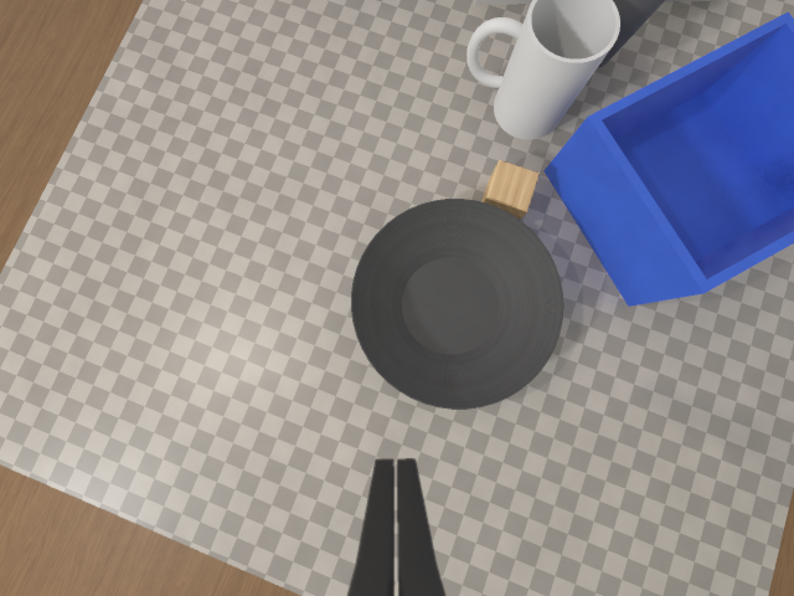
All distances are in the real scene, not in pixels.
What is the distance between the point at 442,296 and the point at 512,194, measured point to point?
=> About 10.5 centimeters.
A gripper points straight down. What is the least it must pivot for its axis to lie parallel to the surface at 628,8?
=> About 7°.
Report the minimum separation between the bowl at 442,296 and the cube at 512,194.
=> About 1.1 centimeters.
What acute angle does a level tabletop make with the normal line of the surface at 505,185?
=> About 90°.
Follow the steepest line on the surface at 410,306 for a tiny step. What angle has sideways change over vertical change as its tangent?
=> About 90°.
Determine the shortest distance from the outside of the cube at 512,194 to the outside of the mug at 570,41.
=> About 4.8 centimeters.
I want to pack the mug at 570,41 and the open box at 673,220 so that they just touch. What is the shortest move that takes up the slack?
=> About 3.0 centimeters.
